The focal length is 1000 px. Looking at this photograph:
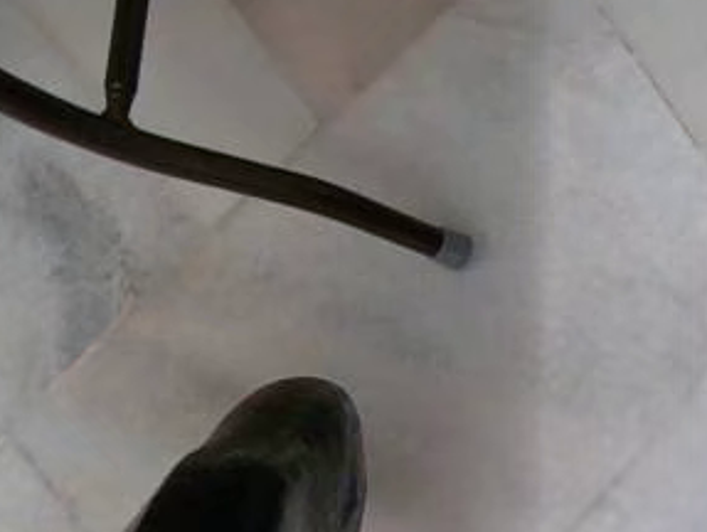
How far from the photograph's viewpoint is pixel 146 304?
709 millimetres

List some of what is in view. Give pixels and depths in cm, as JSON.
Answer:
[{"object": "floor", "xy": [540, 134], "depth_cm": 70.9}]

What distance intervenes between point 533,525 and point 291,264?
24.2 centimetres

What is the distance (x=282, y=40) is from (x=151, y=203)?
0.497 feet

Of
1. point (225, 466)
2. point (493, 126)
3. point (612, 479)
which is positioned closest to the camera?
point (225, 466)

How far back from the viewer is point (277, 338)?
69.0 centimetres

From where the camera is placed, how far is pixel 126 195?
0.73 metres

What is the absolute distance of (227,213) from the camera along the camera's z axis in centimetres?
72.0

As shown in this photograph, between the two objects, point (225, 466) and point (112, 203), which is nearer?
point (225, 466)

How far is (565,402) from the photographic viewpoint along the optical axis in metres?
0.65

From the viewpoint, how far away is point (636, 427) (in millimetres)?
641

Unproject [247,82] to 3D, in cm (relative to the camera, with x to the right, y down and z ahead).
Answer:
(-7.3, -13.1, 75.0)

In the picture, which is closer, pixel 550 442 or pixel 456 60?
pixel 550 442

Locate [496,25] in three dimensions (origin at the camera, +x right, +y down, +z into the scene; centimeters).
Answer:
(10.6, -17.6, 73.7)

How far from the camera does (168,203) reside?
2.387ft

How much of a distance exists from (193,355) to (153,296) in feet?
0.17

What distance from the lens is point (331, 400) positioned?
0.10m

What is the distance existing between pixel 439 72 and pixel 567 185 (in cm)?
12.6
